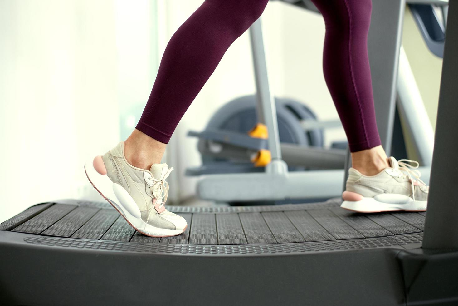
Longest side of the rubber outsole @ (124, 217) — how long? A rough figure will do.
around 10 inches

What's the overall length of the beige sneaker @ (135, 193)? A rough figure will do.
around 10 inches

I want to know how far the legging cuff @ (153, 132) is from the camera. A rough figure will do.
around 43 inches

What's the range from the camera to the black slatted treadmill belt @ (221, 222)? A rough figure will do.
around 52 inches

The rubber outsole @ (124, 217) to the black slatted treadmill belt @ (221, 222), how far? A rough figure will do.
around 11 inches

